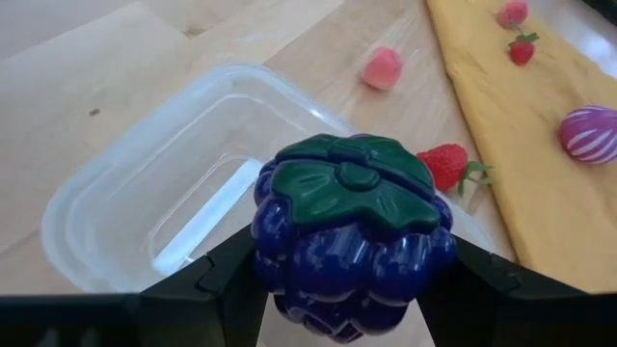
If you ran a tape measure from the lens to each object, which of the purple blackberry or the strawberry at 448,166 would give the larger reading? the strawberry
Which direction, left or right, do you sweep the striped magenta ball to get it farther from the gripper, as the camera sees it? right
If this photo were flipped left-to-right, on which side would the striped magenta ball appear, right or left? left
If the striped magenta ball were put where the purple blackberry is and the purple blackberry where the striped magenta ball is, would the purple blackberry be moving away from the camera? yes
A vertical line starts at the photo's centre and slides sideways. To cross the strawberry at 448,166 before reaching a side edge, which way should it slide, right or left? right
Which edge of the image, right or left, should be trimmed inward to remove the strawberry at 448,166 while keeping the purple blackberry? right
